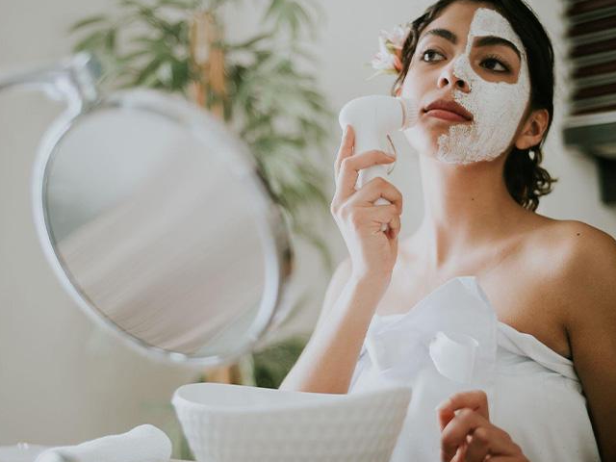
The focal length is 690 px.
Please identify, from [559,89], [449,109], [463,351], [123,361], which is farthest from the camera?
[123,361]

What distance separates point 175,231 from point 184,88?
1.40 metres

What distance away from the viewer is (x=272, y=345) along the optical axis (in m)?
1.84

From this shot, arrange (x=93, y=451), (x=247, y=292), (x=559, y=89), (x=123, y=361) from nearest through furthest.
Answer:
1. (x=247, y=292)
2. (x=93, y=451)
3. (x=559, y=89)
4. (x=123, y=361)

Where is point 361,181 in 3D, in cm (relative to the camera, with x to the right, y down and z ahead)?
(6, -6, 79)

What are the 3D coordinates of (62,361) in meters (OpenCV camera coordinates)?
(-0.63, 0.33, 1.77)

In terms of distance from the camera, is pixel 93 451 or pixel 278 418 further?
pixel 93 451

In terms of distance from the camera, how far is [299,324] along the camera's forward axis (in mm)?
2057

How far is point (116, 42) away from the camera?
2.01 meters

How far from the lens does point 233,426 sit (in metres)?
0.53

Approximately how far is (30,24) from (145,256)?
144 cm

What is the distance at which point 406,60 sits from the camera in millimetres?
1091

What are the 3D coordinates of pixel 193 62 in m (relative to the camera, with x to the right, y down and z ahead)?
(-0.31, -0.45, 1.86)

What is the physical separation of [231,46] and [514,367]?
1265 mm

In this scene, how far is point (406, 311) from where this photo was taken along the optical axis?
1.07 meters

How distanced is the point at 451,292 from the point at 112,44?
127 cm

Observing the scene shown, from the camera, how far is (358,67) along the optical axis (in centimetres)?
192

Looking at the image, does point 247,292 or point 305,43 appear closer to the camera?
point 247,292

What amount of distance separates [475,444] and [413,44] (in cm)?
66

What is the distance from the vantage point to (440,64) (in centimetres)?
103

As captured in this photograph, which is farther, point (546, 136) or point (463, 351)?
point (546, 136)

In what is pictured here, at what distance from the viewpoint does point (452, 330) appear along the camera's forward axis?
860mm

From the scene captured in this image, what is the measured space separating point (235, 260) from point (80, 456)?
326mm
